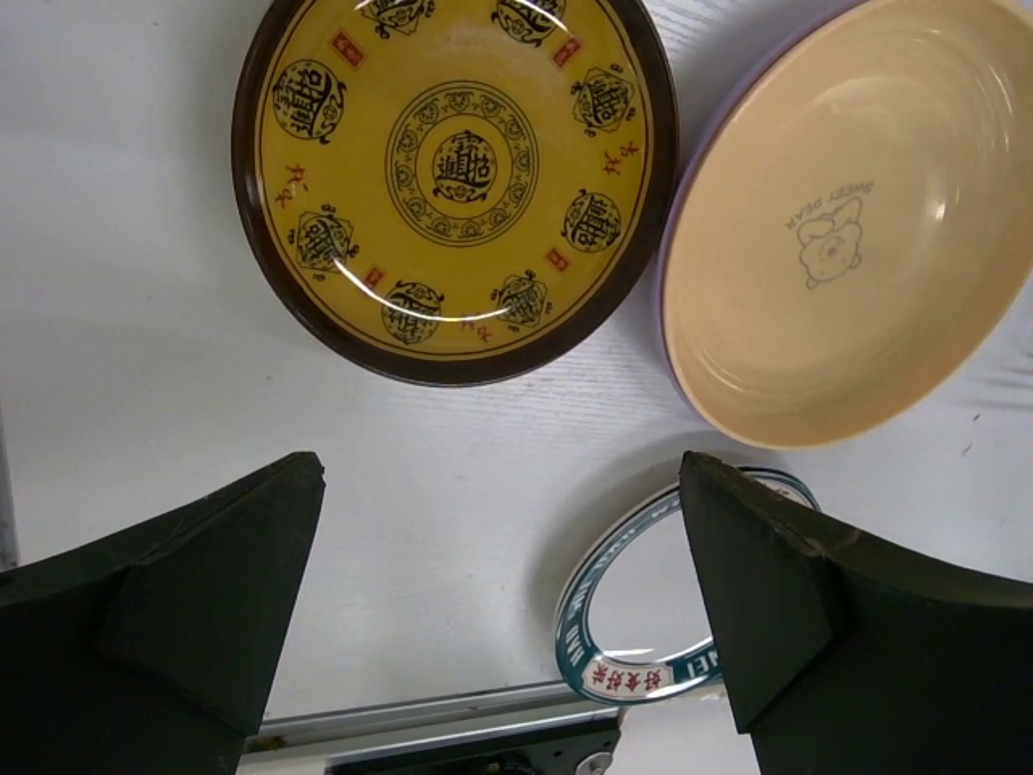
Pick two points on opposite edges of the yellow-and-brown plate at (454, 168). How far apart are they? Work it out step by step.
Actual size ≈ 14.9 cm
Edge pixels: (238, 192), (669, 192)
Size in the image = 669 - 238 = 431 px
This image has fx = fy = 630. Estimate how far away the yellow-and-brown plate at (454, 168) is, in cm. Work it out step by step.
Distance from the camera = focal length * actual size / size in the image = 630 * 14.9 / 431 = 21.8 cm
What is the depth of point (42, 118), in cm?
18.4
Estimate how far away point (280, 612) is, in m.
0.124
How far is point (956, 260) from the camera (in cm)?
31.8
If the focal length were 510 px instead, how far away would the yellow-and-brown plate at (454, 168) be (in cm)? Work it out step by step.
Distance from the camera = focal length * actual size / size in the image = 510 * 14.9 / 431 = 17.6 cm
